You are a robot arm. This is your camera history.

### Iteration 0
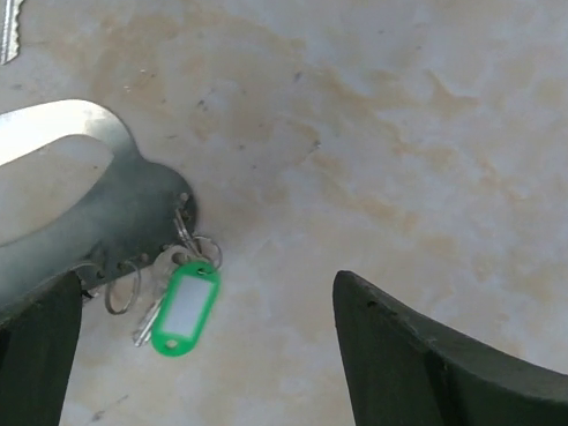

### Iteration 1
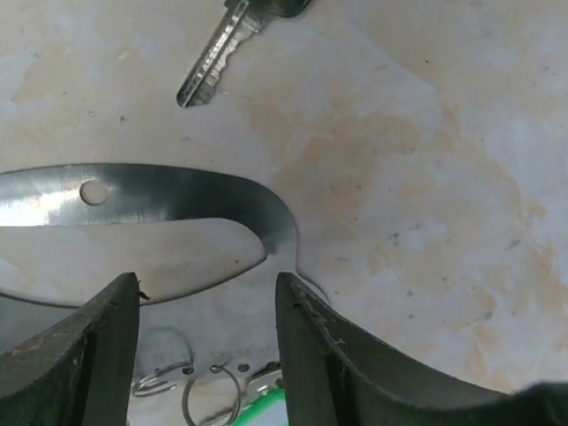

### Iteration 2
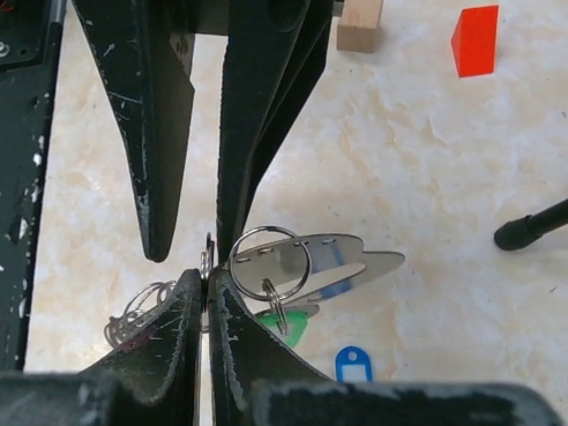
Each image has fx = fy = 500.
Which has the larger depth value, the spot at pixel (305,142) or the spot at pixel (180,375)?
The spot at pixel (305,142)
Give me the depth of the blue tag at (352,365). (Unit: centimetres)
32.6 cm
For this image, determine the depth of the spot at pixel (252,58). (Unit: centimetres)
11.2 cm
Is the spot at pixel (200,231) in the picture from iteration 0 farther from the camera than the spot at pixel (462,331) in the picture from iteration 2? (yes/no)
No
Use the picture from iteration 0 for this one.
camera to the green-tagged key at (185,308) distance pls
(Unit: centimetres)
22.6 cm
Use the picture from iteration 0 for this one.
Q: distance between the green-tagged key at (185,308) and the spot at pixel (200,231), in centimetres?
3.7 cm
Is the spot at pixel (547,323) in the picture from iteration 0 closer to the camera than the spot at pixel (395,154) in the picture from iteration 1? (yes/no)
No
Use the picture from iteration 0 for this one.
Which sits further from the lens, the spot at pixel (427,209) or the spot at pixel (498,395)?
The spot at pixel (427,209)
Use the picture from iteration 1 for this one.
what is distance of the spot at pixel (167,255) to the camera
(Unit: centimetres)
15.8 cm
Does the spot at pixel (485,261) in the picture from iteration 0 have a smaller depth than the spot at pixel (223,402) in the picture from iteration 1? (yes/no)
No
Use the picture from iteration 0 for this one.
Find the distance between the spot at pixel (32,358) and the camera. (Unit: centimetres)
10.0 cm
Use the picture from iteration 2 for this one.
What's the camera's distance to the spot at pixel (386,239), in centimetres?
35.7 cm
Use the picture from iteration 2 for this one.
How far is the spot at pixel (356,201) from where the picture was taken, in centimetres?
36.8 cm
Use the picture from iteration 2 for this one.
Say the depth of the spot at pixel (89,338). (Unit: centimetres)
34.3 cm
